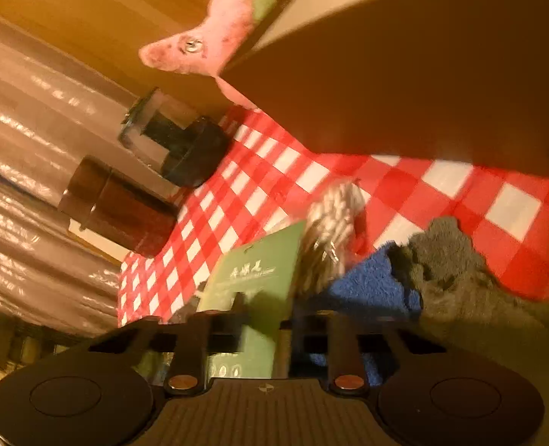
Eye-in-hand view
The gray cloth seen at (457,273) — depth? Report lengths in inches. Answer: around 4.8in
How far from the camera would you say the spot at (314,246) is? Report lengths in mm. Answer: around 195mm
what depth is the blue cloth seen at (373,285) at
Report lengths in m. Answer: around 0.141m
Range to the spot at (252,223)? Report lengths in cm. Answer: around 29.3cm
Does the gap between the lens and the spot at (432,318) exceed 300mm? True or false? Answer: false
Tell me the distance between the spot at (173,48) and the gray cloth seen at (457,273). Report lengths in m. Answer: around 0.474m
